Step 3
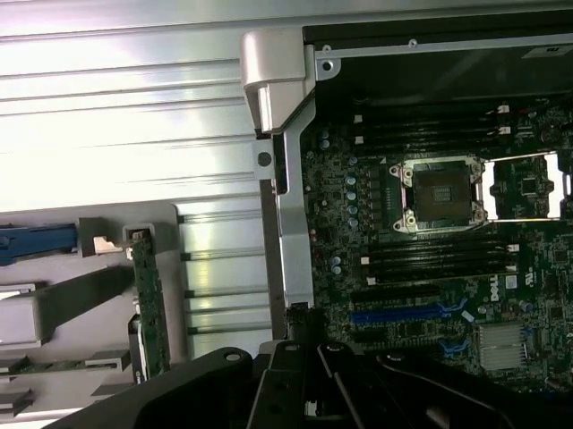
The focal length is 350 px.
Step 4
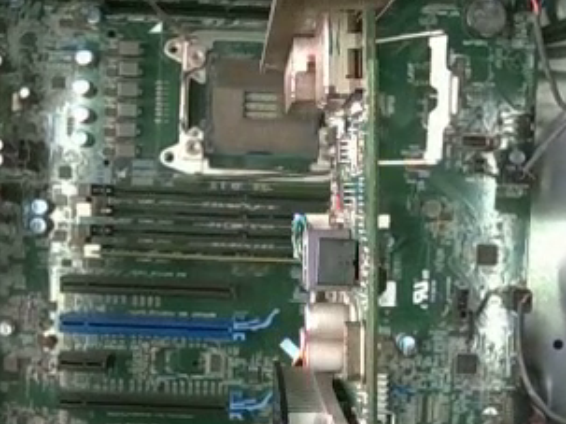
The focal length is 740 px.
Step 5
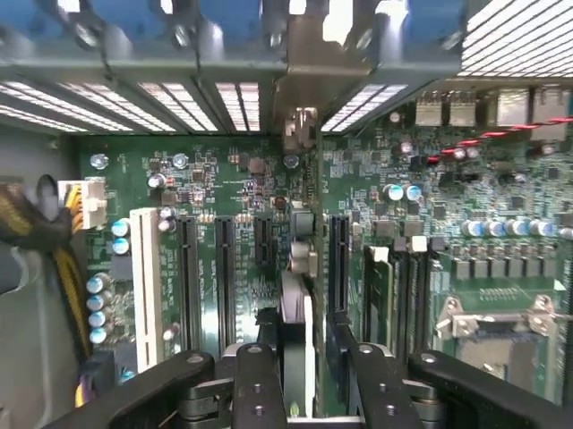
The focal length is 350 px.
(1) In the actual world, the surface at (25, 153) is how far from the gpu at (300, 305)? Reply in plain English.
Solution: The direct distance between the surface at (25, 153) and the gpu at (300, 305) works out to 134 millimeters.
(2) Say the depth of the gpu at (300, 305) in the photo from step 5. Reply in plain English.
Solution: Seen from the camera, the gpu at (300, 305) in the photo from step 5 lies at a depth of 129 millimeters.
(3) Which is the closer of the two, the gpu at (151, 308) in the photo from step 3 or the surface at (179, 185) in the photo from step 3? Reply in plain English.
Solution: Checking the gpu at (151, 308) in the photo from step 3 against the surface at (179, 185) in the photo from step 3, the one with less depth is the gpu at (151, 308) in the photo from step 3.
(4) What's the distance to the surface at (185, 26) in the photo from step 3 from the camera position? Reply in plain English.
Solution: The surface at (185, 26) in the photo from step 3 sits 361 millimeters from the camera.
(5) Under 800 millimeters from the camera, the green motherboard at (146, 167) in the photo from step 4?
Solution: Yes
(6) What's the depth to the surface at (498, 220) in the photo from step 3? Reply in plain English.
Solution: From where the picture was taken, the surface at (498, 220) in the photo from step 3 is about 346 millimeters away.
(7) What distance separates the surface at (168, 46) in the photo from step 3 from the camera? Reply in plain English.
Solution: The estimated depth of the surface at (168, 46) in the photo from step 3 from the camera is 362 millimeters.
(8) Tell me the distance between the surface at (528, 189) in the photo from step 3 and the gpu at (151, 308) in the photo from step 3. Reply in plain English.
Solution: The direct distance between the surface at (528, 189) in the photo from step 3 and the gpu at (151, 308) in the photo from step 3 works out to 386 millimeters.
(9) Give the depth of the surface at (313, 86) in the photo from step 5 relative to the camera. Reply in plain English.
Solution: In camera coordinates, the surface at (313, 86) in the photo from step 5 has a depth of 97 millimeters.
